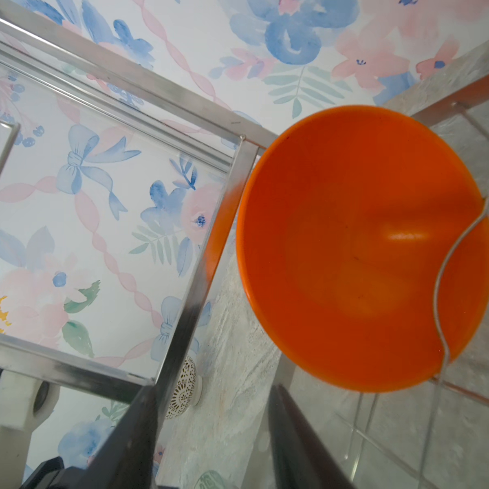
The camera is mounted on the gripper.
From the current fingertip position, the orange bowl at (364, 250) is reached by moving 7.9cm to the right, 2.3cm up and 6.0cm forward.
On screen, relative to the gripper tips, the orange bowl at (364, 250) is higher.
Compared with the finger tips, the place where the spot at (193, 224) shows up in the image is higher.
